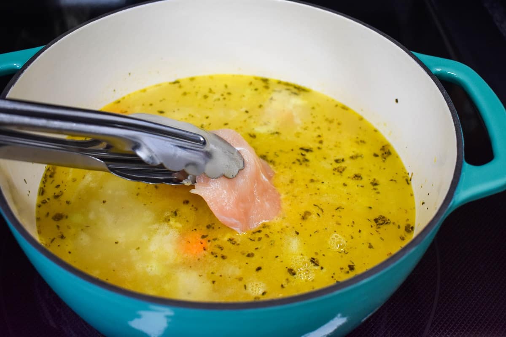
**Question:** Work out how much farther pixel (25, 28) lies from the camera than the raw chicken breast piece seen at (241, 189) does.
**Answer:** 115 mm.

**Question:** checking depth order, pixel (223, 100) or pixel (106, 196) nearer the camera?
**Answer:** Pixel (106, 196).

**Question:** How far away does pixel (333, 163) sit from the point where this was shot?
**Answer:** 492 mm.

